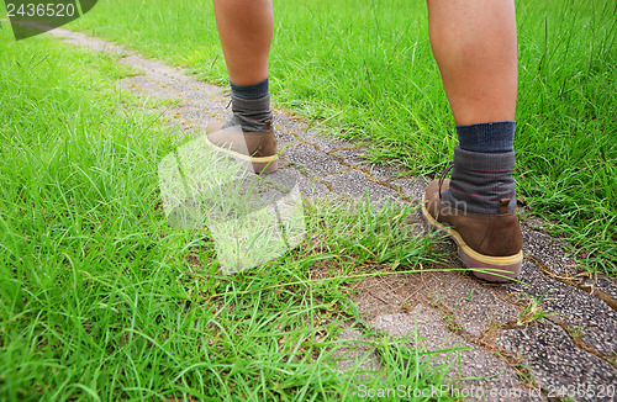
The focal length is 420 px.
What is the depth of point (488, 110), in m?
0.627
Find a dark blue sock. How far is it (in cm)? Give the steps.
Position in the image: (488, 137)
Edge pixels: (459, 137), (513, 136)
Apparent span = √((513 - 459)² + (137 - 136)²) = 54 px
Real span ≈ 8.2 cm
Depth = focal length · real span / apparent span = 420 · 8.2 / 54 = 63.8 cm
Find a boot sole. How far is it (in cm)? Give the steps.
Position in the image: (480, 259)
Edge pixels: (422, 213), (513, 278)
Apparent span = √((513 - 422)² + (278 - 213)²) = 112 px
Real span ≈ 17.6 cm
Depth = focal length · real span / apparent span = 420 · 17.6 / 112 = 66.0 cm
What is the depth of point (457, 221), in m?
0.713
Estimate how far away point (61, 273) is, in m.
0.570
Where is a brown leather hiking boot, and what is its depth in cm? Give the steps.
Position in the image: (478, 234)
Edge pixels: (425, 192), (520, 268)
Apparent span = √((520 - 425)² + (268 - 192)²) = 122 px
Real span ≈ 19.3 cm
Depth = focal length · real span / apparent span = 420 · 19.3 / 122 = 66.4 cm
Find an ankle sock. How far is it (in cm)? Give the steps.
Position in the image: (483, 169)
Edge pixels: (476, 212), (492, 122)
Apparent span = √((492 - 476)² + (212 - 122)²) = 91 px
Real span ≈ 14.3 cm
Depth = focal length · real span / apparent span = 420 · 14.3 / 91 = 66.0 cm
